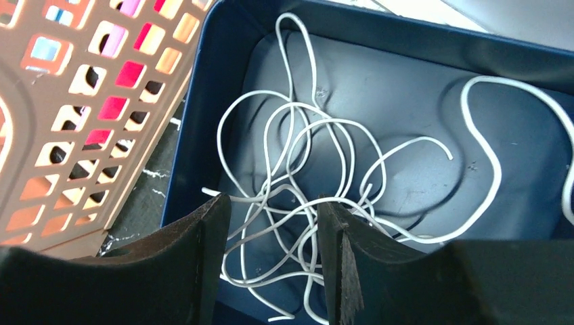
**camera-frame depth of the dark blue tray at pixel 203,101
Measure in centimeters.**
13.9 centimeters

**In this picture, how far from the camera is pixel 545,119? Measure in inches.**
5.6 inches

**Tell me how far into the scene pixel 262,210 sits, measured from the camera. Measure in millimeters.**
184 millimeters

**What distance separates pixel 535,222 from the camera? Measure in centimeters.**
14.8 centimeters

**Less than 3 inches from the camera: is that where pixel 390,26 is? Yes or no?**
No

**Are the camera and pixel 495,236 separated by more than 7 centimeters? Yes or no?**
Yes

